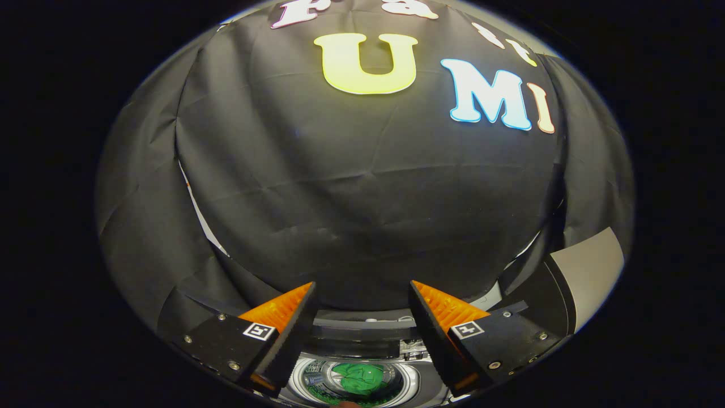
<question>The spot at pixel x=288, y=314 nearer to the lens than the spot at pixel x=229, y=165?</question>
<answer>Yes.</answer>
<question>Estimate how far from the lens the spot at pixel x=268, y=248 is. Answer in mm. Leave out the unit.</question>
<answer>590</answer>
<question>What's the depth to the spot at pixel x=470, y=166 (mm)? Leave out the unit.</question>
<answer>559</answer>
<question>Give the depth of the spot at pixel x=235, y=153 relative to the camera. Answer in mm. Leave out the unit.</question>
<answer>405</answer>
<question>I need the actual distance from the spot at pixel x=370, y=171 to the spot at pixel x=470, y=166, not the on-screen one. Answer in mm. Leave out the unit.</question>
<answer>354</answer>
